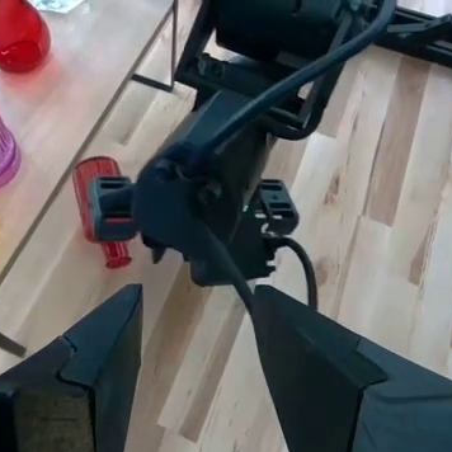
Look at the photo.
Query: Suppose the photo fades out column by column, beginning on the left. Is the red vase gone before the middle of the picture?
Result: yes
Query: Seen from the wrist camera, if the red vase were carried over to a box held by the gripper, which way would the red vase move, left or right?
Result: right
